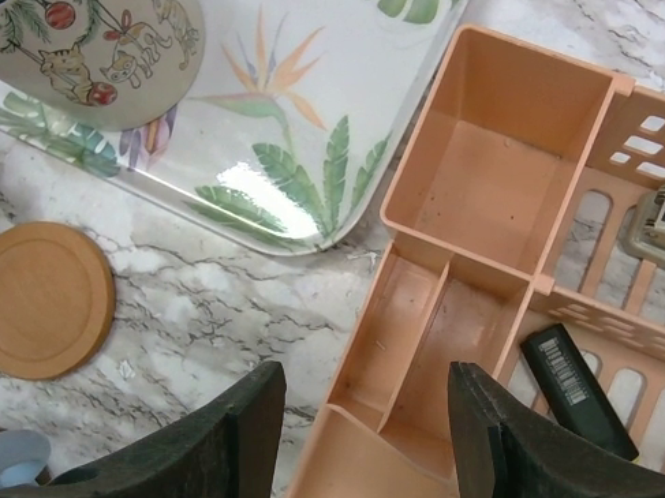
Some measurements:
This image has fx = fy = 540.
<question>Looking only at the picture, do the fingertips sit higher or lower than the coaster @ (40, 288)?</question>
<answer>In the picture, the fingertips appear lower than the coaster @ (40, 288).</answer>
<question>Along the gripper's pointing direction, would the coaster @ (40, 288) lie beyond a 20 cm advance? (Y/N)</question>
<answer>N</answer>
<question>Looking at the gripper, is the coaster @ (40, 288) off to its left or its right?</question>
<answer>I'd say left.</answer>
